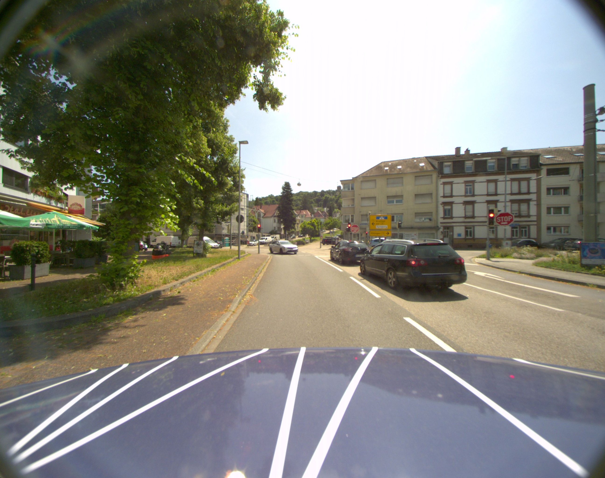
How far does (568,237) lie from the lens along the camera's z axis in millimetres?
29967

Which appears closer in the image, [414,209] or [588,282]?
[588,282]

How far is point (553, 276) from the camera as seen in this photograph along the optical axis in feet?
26.8

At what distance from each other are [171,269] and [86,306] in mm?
5536

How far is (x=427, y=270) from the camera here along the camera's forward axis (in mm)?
5405

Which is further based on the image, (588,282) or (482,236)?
(482,236)

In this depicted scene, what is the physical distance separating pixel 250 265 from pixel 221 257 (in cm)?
338

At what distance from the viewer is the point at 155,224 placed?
591 centimetres

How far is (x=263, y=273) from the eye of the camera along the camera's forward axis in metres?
10.5

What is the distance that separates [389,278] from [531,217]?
39.2 metres

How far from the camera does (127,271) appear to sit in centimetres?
538

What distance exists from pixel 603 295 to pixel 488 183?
3382 centimetres

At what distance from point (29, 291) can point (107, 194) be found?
4336 millimetres

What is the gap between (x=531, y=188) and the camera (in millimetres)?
30826

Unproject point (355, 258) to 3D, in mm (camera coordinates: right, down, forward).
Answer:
(2856, 944, 11777)

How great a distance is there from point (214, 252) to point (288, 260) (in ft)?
27.0

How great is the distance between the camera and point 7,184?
12.6 metres

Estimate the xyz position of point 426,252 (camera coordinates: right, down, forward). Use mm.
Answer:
(3215, 296, 5560)

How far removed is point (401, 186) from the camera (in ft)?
114

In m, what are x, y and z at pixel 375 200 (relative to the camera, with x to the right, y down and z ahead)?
(12.28, -7.07, 36.36)

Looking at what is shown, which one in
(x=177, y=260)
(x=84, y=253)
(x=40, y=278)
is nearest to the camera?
(x=40, y=278)

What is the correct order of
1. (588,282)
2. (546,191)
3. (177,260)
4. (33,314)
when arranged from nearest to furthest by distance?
(33,314)
(588,282)
(177,260)
(546,191)

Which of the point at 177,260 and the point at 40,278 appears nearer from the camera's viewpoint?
the point at 40,278
